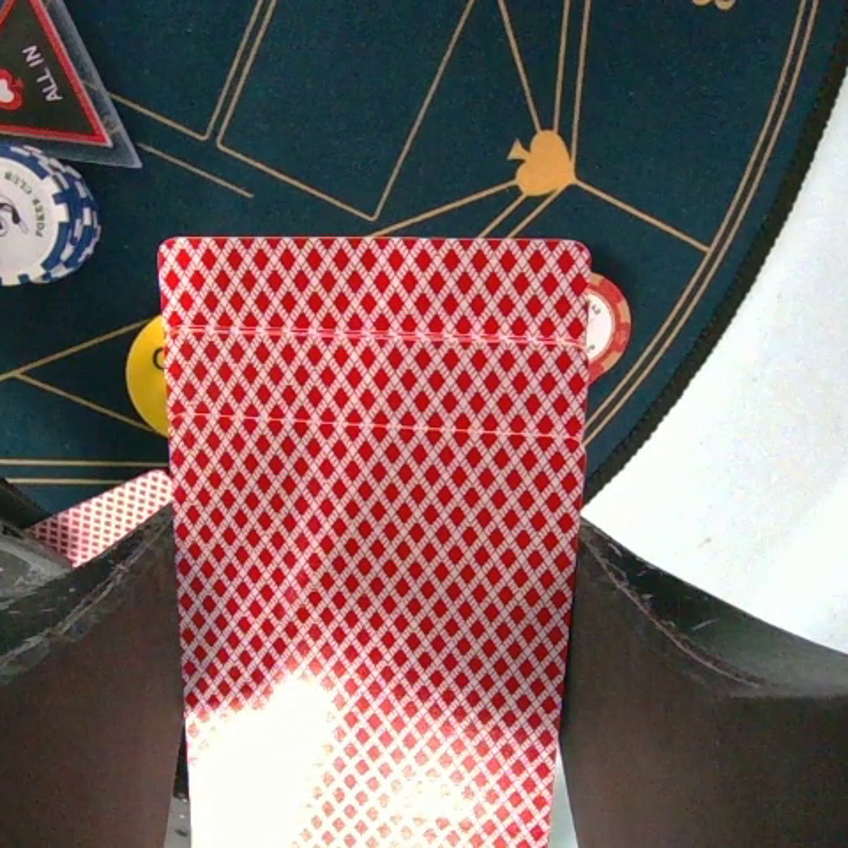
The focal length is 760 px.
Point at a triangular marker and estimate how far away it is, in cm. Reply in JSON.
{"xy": [20, 89], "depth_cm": 23.8}
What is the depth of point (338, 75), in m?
0.25
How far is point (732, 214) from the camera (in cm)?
27.7
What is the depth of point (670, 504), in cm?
31.1
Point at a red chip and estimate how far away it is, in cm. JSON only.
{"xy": [606, 340], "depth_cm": 27.5}
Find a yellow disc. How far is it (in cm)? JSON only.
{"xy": [143, 361], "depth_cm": 26.9}
